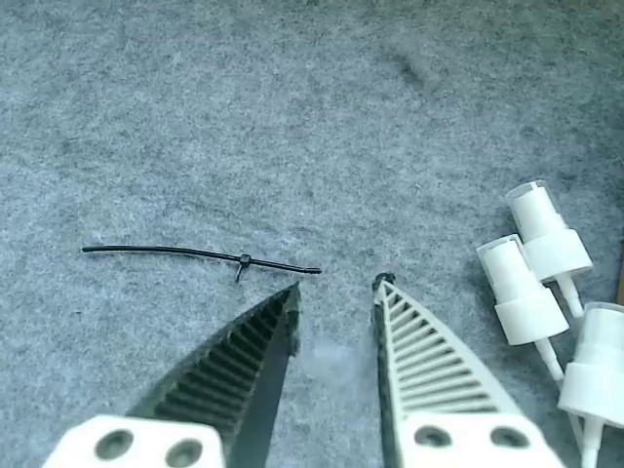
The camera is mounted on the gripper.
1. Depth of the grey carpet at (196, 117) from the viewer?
It's about 228 mm away.
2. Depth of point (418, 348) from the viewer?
It's about 103 mm away.
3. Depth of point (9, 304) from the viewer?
It's about 199 mm away.
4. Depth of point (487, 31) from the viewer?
It's about 238 mm away.
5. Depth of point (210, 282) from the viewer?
It's about 198 mm away.
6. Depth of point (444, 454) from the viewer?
It's about 72 mm away.
